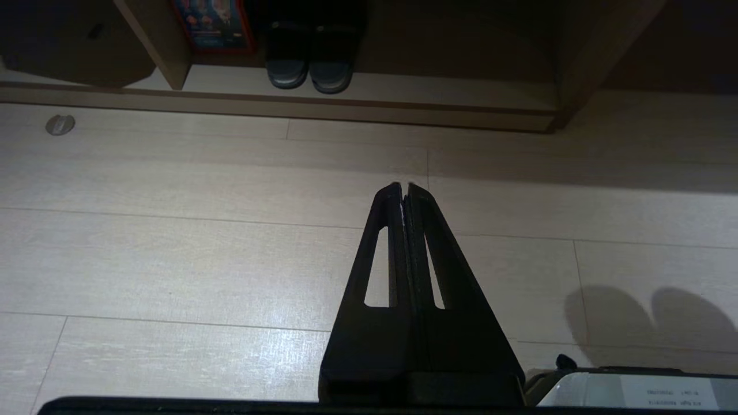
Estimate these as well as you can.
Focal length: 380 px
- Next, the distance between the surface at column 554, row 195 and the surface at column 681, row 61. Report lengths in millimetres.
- 531 mm
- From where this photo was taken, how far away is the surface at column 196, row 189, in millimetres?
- 761 mm
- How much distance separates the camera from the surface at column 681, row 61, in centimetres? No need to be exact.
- 92 cm
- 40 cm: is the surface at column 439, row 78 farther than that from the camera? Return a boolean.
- true
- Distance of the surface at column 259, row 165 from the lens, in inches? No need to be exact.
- 31 in
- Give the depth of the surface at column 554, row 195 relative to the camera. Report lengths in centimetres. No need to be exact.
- 77 cm
